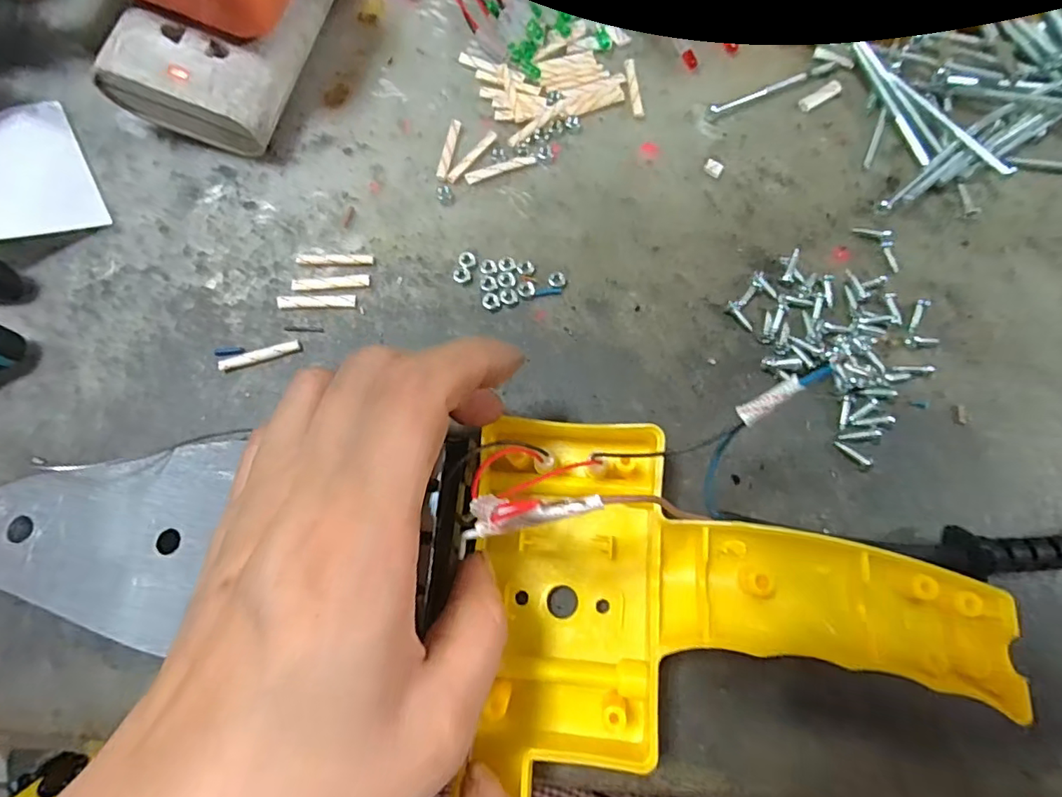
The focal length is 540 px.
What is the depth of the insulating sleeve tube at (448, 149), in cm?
23.6
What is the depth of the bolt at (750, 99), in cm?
25.0
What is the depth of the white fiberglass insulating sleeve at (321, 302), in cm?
21.4
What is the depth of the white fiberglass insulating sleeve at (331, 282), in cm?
21.7
